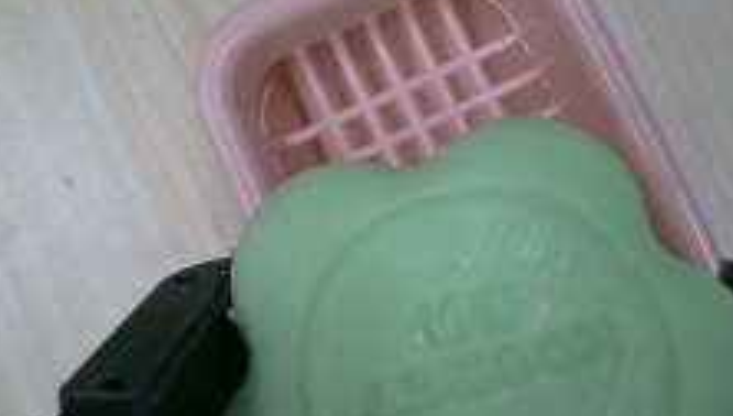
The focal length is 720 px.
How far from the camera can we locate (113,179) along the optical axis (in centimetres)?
18.1

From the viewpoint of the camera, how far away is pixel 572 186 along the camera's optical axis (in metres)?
0.071

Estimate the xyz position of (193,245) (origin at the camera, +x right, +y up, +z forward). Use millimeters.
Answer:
(-42, -10, 178)

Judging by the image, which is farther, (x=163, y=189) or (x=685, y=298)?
(x=163, y=189)

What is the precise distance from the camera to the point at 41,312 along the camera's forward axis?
0.178m

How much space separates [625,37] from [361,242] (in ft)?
0.438

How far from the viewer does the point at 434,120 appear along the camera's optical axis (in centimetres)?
15.8

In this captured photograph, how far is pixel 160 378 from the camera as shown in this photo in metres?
0.069

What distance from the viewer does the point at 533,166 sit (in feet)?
0.236

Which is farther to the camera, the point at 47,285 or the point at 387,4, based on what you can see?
the point at 47,285

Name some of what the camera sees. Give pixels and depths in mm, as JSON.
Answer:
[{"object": "pink soap dish", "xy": [255, 70], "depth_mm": 149}, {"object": "green flower-shaped soap", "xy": [487, 387], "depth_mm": 67}]

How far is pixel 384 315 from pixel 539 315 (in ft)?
0.049

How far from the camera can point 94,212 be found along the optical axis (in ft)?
0.592

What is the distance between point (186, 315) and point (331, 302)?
1.8 centimetres

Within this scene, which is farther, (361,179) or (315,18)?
(315,18)

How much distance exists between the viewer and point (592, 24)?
14.4 centimetres

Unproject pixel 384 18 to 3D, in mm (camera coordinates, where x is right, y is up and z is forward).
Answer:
(4, 40, 153)
